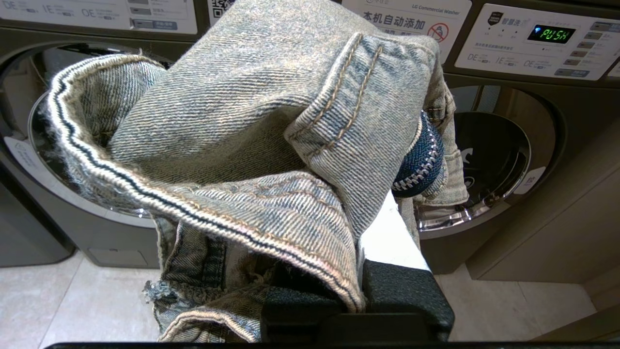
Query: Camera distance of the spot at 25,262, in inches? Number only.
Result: 41.0
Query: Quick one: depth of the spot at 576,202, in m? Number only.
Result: 0.870
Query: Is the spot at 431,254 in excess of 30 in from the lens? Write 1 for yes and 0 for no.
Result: 1
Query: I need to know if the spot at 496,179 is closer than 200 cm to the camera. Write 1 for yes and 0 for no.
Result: 1
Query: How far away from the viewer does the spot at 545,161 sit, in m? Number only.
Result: 0.758
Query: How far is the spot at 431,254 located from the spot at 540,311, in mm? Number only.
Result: 649
